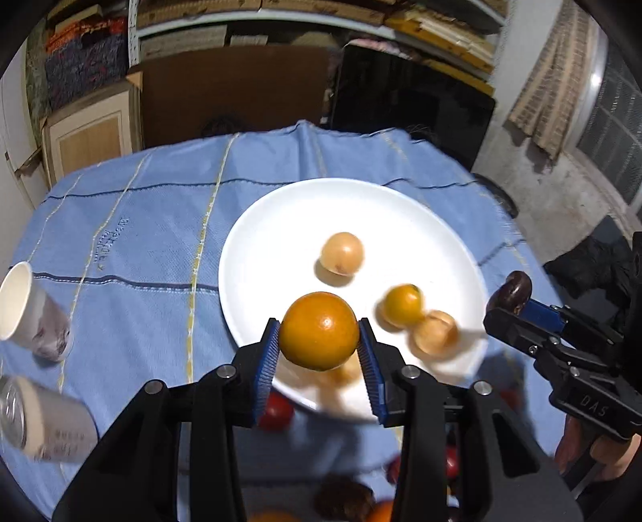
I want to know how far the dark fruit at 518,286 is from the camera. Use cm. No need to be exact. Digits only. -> 12
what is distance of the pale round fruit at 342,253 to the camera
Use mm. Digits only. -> 203
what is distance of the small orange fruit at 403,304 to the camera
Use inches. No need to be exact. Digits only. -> 7
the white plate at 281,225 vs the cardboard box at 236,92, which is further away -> cardboard box
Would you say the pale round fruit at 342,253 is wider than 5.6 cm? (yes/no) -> no
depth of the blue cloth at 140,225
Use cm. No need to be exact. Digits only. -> 24
